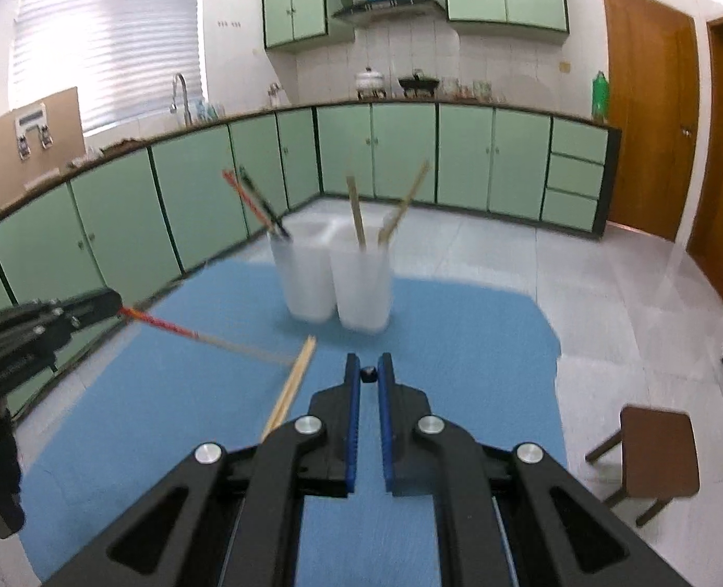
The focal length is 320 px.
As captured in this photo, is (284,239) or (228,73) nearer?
(284,239)

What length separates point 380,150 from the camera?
208.5cm

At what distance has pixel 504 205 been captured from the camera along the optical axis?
1.899m

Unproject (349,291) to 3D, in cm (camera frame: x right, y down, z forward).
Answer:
(-1.4, -0.3, 37.5)

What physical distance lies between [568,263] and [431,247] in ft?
2.570

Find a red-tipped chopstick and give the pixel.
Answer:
(169, 328)

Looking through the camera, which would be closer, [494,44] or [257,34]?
[494,44]

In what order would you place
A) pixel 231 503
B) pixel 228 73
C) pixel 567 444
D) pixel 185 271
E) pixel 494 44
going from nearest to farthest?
1. pixel 231 503
2. pixel 567 444
3. pixel 185 271
4. pixel 494 44
5. pixel 228 73

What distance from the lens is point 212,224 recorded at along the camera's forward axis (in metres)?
1.588

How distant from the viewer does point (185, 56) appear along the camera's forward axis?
1.486 meters

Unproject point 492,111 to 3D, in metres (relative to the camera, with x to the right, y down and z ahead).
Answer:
(0.787, -1.100, 1.592)

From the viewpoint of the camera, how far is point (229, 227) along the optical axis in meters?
1.688

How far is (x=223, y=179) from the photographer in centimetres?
156.1

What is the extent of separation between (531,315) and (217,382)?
42.4 centimetres

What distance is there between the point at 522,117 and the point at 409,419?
6.672 feet

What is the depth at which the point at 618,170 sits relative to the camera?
1.734 metres

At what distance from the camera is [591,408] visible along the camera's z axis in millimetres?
773

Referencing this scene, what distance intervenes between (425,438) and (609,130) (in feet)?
6.963
